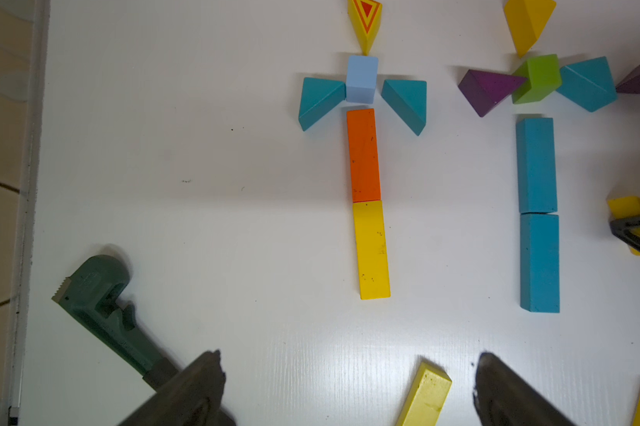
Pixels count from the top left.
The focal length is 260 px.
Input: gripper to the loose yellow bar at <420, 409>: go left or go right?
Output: right
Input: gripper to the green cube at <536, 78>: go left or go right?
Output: right
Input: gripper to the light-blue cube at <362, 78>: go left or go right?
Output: right
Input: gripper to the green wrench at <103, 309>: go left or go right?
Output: left
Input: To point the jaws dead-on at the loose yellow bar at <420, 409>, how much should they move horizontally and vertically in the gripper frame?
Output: The gripper should go 6.8 cm right and 17.3 cm down.
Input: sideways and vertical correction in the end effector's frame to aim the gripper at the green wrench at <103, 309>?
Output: To center the green wrench at <103, 309> on the tool axis, the gripper moves 24.2 cm left and 10.1 cm down.
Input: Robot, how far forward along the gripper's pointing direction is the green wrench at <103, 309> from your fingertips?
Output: Something like 12.8 cm.
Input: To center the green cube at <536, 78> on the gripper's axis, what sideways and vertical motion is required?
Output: The in-plane displacement from the gripper axis to the green cube at <536, 78> amounts to 18.0 cm right and 8.9 cm up.
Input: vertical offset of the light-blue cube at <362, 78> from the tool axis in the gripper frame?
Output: The gripper's vertical error to the light-blue cube at <362, 78>, expressed in its own frame, is 8.9 cm up.
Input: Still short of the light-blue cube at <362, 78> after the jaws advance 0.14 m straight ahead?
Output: yes
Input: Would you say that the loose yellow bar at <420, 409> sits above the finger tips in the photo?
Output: No.
